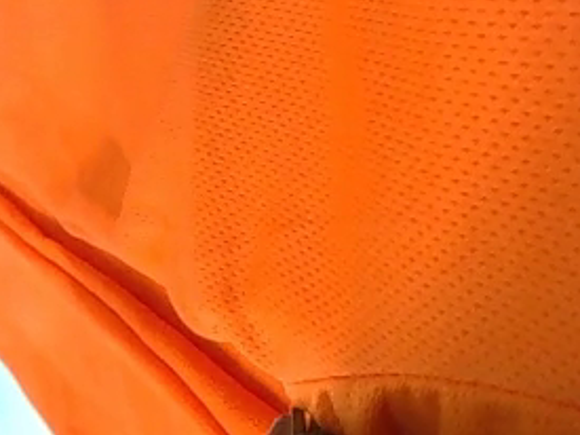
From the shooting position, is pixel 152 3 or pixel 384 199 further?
pixel 152 3

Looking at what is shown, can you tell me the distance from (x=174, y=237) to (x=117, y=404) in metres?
0.12

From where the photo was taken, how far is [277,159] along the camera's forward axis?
0.404 feet

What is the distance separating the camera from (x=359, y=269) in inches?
4.21

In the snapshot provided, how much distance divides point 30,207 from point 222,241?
190 mm

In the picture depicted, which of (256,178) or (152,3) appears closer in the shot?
(256,178)

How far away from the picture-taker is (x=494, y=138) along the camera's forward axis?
0.286 ft

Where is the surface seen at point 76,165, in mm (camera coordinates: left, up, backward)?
(59, 14, -234)

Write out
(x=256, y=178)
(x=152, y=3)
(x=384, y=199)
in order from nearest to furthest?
(x=384, y=199), (x=256, y=178), (x=152, y=3)

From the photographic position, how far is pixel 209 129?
14.0 centimetres

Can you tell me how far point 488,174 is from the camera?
88mm

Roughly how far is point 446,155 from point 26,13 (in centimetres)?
20.7

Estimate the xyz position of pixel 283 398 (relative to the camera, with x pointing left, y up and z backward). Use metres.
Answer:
(0.001, -0.034, -0.152)

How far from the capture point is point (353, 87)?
0.11 metres

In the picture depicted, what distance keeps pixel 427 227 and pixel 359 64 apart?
0.97 inches

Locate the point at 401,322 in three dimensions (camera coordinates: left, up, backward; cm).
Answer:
(-1.4, -1.3, -10.0)

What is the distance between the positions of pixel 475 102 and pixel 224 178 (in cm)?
5.6

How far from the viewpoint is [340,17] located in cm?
11.1

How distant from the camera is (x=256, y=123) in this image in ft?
0.42

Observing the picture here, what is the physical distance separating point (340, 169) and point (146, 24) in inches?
3.37

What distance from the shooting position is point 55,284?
10.65 inches

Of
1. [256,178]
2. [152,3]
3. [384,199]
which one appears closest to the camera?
[384,199]

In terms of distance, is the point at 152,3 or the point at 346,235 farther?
the point at 152,3
